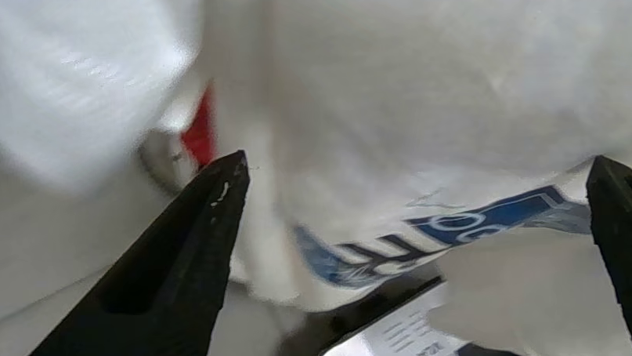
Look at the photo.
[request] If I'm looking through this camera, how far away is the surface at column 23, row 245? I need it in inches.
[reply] Roughly 36.0 in from the viewpoint.
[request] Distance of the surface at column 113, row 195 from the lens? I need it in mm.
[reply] It's 930 mm away.
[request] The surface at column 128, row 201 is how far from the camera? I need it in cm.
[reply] It's 93.7 cm away.
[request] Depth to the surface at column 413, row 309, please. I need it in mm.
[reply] Depth: 674 mm.
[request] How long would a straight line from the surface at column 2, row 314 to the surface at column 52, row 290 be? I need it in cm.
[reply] approx 8.0 cm
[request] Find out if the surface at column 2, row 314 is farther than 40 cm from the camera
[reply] Yes.
